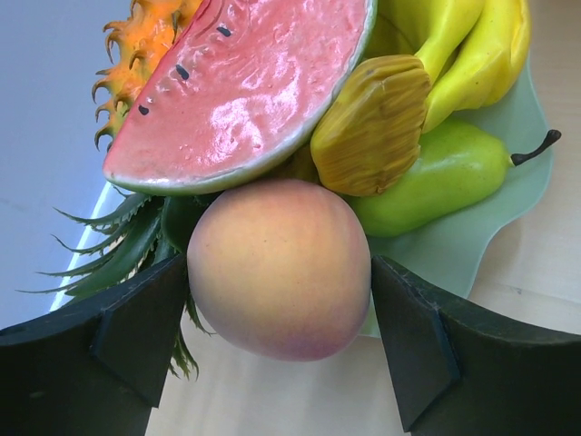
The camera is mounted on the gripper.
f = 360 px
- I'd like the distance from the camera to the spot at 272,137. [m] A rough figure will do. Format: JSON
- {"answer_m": 0.12}
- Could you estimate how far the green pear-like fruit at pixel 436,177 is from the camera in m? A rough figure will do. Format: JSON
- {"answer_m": 0.16}
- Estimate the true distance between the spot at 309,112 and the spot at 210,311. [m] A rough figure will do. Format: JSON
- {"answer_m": 0.08}
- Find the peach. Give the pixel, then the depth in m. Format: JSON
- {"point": [272, 227], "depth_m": 0.12}
